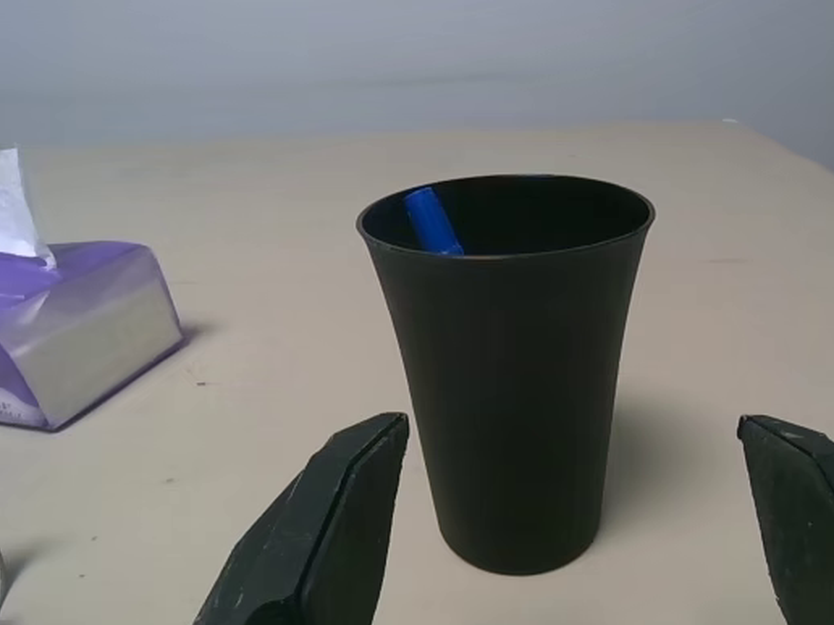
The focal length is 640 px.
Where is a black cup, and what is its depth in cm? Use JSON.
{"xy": [511, 362], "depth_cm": 17.1}
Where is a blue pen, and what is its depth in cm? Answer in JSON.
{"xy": [432, 222], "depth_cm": 20.2}
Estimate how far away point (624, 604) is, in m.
0.20
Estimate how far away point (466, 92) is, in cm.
131.7
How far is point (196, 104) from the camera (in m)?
1.27
